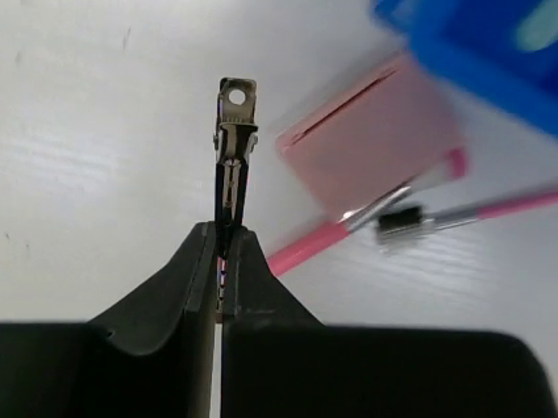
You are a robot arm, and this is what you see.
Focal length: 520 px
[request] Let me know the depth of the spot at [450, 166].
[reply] 25.0 cm.
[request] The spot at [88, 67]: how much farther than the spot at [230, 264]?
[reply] 11.5 cm.
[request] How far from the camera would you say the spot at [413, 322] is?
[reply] 29.5 cm.
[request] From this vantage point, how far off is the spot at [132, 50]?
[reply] 22.4 cm.
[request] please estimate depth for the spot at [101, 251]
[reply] 27.1 cm.
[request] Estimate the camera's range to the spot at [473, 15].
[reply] 21.6 cm.
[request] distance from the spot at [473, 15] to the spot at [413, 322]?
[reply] 16.4 cm.
